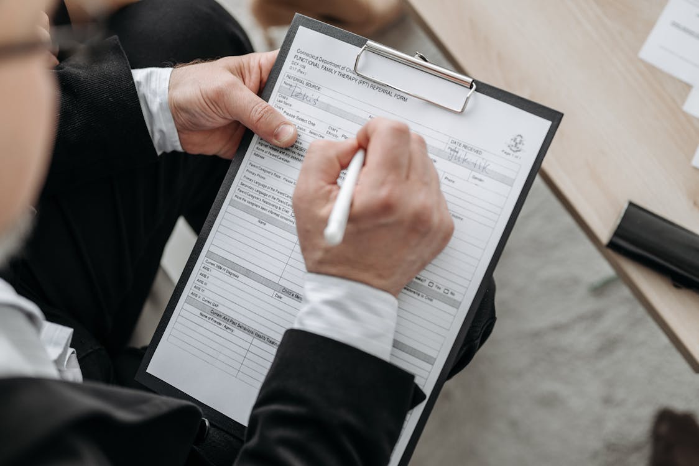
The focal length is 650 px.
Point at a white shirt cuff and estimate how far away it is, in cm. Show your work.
Location: (349, 314)
Edges: (304, 295), (394, 332)
Span in pixels = sqrt((394 - 304)**2 + (332 - 295)**2) = 97 px
Physical span ~ 7.0 cm
Depth = focal length * physical span / span in pixels = 650 * 7.0 / 97 = 46.9 cm
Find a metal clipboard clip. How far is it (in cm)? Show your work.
Location: (418, 66)
Edges: (360, 50), (472, 94)
Span in pixels = sqrt((472 - 360)**2 + (94 - 50)**2) = 120 px
Physical span ~ 9.5 cm
Depth = focal length * physical span / span in pixels = 650 * 9.5 / 120 = 51.5 cm
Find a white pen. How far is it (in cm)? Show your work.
Location: (343, 202)
Edges: (330, 245), (361, 149)
Span in pixels = sqrt((361 - 330)**2 + (245 - 149)**2) = 101 px
Physical span ~ 6.9 cm
Depth = focal length * physical span / span in pixels = 650 * 6.9 / 101 = 44.4 cm
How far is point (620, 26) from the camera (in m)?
0.58
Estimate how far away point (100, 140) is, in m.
0.56
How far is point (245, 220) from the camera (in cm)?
52.9
